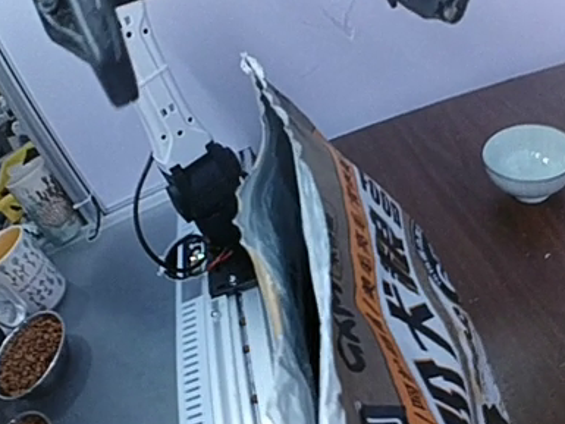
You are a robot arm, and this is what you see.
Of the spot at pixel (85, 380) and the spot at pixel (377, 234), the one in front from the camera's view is the spot at pixel (377, 234).
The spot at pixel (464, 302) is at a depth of 18.2 inches.
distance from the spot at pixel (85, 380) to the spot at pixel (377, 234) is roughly 19.0 inches
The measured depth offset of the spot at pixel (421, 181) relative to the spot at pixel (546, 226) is 5.1 inches.
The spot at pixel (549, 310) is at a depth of 16.4 inches.
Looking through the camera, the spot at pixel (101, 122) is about 30.0 inches away.
